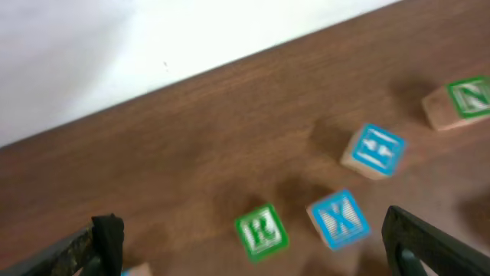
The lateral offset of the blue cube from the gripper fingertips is 95mm to the right.
